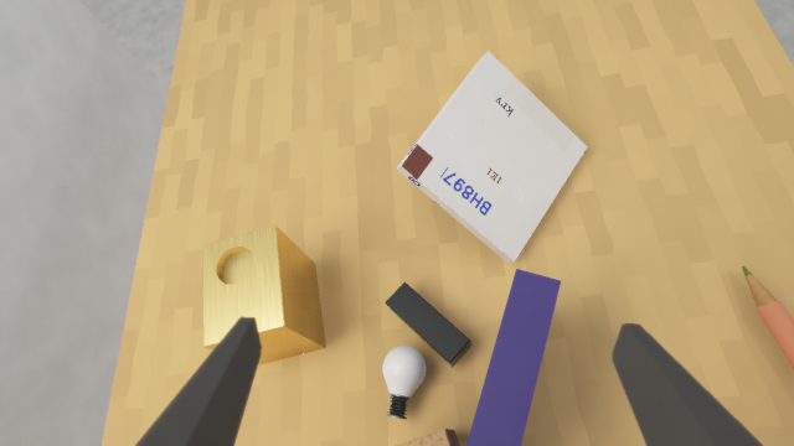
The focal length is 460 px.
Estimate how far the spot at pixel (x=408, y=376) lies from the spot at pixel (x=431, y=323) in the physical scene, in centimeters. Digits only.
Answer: 4
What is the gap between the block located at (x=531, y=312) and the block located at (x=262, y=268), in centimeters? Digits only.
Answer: 12
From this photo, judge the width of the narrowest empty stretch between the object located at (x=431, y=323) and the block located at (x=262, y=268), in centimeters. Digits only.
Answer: 5
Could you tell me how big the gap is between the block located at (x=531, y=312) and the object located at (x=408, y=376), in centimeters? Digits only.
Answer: 4
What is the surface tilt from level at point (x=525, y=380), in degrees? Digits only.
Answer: 0
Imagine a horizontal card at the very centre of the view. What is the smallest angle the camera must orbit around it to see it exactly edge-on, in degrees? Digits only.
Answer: 63
